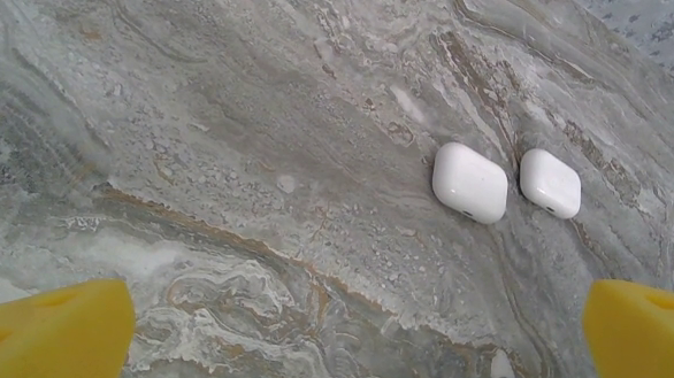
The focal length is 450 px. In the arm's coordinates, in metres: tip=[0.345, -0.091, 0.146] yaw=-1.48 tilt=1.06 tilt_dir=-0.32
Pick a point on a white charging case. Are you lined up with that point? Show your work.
White charging case: at (468, 184)
Going straight down, the gripper lands at: (172, 332)
Gap right in the image ≈ 0.164 m
Gap up in the image ≈ 0.093 m
Image right, in the arm's axes = (cos(yaw), sin(yaw)) = (cos(-1.48), sin(-1.48)) = (0.091, -0.996)
Image up, in the arm's axes = (-sin(yaw), cos(yaw)) = (0.996, 0.091)
Move = gap right × image right + gap up × image up = 0.164 × (0.091, -0.996) + 0.093 × (0.996, 0.091) = (0.108, -0.155) m
Goal = tip + move = (0.345, -0.091) + (0.108, -0.155) = (0.453, -0.246) m
Length of the move = √(0.108² + (-0.155)²) = 0.189 m
Lined up (within 0.02 m)? 0.189 ≥ 0.02, so no
